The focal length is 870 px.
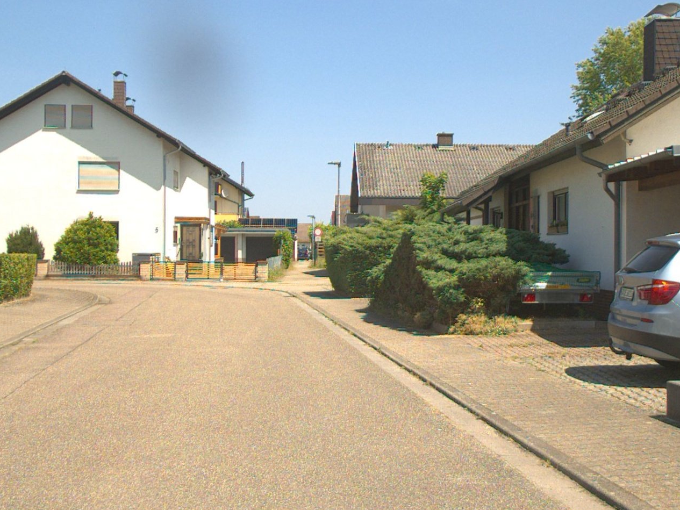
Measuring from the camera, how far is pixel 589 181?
18149 mm

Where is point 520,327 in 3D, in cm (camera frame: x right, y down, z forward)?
(327, 125, 1573)

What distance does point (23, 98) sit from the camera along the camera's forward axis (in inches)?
1642

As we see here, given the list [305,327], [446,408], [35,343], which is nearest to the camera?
[446,408]

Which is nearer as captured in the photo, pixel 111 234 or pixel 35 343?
pixel 35 343

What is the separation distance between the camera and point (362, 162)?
47.7 metres

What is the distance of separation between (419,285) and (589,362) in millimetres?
6371

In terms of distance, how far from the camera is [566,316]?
1613 centimetres

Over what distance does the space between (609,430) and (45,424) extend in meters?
4.95

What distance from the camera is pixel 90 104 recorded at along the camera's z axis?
140ft

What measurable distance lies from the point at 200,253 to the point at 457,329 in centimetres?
3367

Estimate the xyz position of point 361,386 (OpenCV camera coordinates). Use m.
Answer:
(0.25, 1.43, 9.96)

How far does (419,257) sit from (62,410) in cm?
979

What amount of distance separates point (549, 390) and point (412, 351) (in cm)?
401

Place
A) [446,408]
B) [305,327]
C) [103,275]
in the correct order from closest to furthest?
1. [446,408]
2. [305,327]
3. [103,275]

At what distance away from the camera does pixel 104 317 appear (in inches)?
775

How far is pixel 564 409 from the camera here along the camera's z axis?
8.36 metres

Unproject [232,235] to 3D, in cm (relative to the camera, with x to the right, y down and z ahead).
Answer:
(-794, -135, 6416)

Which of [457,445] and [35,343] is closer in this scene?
[457,445]

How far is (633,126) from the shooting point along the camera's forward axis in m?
15.6

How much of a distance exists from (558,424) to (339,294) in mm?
21165

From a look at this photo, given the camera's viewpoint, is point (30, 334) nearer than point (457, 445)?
No

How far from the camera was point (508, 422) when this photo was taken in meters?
7.85
